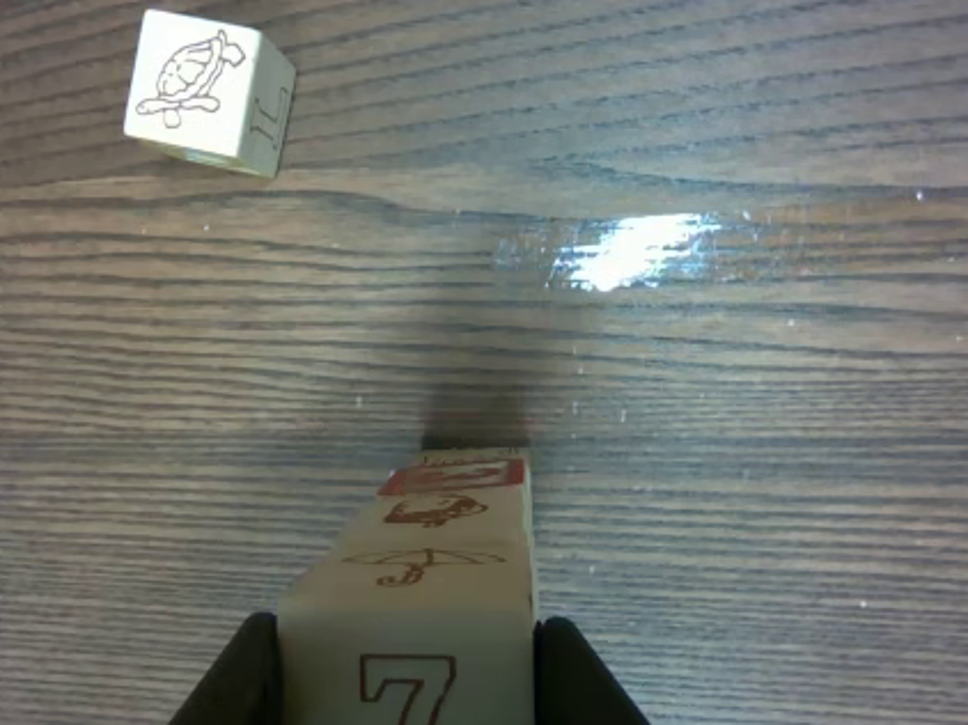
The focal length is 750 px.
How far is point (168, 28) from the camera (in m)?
0.177
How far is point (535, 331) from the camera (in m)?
0.201
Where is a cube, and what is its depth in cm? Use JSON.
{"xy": [209, 95], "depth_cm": 17.7}
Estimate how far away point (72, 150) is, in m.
0.214
